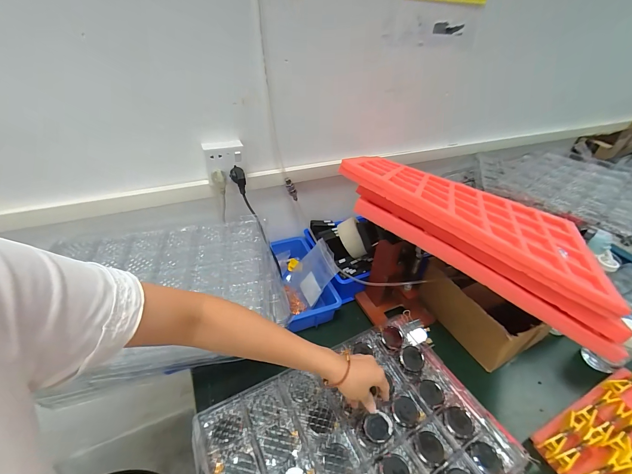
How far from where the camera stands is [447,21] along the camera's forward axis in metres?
0.716

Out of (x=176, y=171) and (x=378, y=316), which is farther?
(x=378, y=316)

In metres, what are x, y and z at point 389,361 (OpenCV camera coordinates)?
(0.147, 0.247, 0.573)

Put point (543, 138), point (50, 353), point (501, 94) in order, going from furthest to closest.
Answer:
point (543, 138)
point (501, 94)
point (50, 353)

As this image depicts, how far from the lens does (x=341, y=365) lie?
39.9 cm

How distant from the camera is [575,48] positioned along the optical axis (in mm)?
977

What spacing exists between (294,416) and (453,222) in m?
0.424

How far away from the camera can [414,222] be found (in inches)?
21.55

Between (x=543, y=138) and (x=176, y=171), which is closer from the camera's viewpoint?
(x=176, y=171)

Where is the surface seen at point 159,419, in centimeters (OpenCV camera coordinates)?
(-63.1, 73.3, 116.2)

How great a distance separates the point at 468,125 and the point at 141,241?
49.78 inches

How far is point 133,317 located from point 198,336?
104 mm

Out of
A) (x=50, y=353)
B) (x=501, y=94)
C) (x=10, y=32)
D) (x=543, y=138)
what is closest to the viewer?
(x=50, y=353)

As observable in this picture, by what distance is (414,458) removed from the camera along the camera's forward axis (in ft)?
1.514

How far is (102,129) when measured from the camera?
0.553 m

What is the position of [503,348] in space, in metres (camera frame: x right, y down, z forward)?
(0.401, 0.239, 0.618)

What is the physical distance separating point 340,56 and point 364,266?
51.8 cm

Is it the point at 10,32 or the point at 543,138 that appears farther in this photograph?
the point at 543,138

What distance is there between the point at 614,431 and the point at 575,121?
47.84 inches

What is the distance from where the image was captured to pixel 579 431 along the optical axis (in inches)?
21.27

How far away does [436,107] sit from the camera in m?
1.052

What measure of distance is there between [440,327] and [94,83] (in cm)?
91.2

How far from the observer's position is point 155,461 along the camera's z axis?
1.076m
